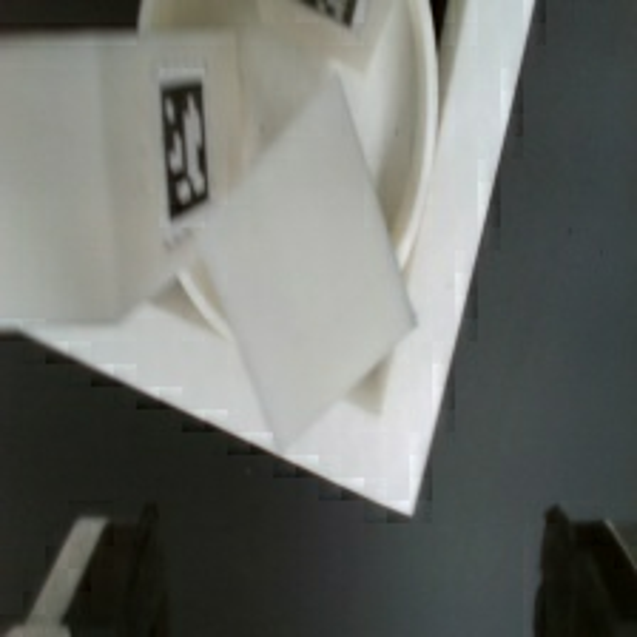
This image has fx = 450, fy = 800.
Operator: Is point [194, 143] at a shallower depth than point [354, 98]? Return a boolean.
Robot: True
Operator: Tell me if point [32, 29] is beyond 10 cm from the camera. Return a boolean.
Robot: True
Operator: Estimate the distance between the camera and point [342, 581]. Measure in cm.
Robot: 22.1
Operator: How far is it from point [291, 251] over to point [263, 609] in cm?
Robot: 16.1
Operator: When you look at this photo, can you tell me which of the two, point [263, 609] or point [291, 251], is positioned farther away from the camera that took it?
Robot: point [263, 609]
